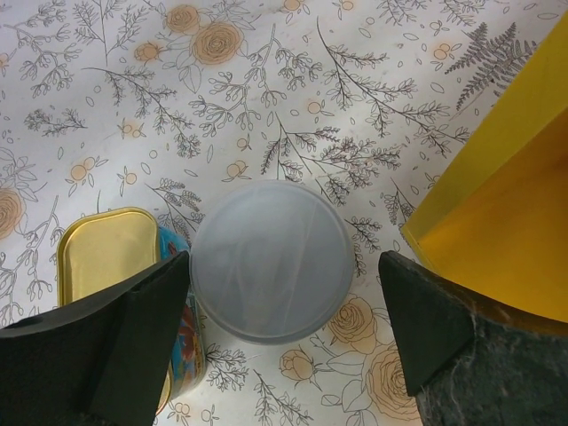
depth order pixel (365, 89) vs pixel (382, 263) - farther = Pixel (365, 89)
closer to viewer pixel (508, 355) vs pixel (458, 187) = Pixel (508, 355)
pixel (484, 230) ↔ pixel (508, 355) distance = 141 millimeters
